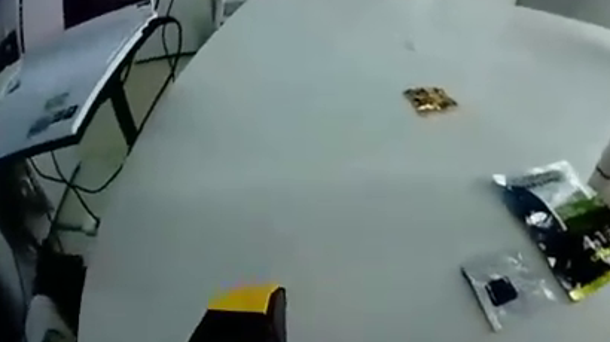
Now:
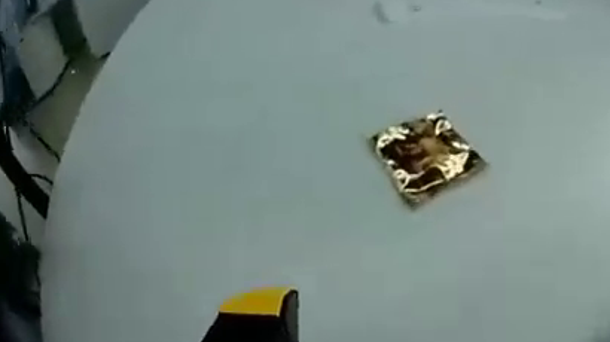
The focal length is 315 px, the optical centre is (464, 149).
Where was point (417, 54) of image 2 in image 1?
[431, 65]
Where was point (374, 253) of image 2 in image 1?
[403, 124]
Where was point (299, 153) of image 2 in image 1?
[369, 91]
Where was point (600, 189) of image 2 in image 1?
[522, 125]
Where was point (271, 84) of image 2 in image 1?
[351, 66]
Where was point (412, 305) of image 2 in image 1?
[418, 141]
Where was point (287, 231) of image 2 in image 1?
[362, 113]
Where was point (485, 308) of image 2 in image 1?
[452, 148]
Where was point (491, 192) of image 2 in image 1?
[462, 115]
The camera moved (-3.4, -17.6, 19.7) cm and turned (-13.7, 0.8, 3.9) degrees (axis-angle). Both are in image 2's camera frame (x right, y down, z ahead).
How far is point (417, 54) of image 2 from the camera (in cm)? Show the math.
Same point in image 1: (431, 65)
Lens distortion: small
Without the rotation = (431, 65) rotated by (13.7, -0.8, -3.9) degrees = (414, -20)
Disparity in y = -20 − 54 = -74 px
Pixels from centre = -20 − 149 = -169 px
Depth = (focal length × move down − pixels from centre × move ahead) / disparity = (315 × (-17.6) − (-169) × 19.7) / (-74) = (-5544 − (-3329.3)) / (-74) = -2214.7 / (-74) = 29.9 cm
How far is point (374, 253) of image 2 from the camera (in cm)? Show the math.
Same point in image 1: (403, 124)
Lens distortion: too large to triangulate
Depth by eye ≈ 16.9 cm
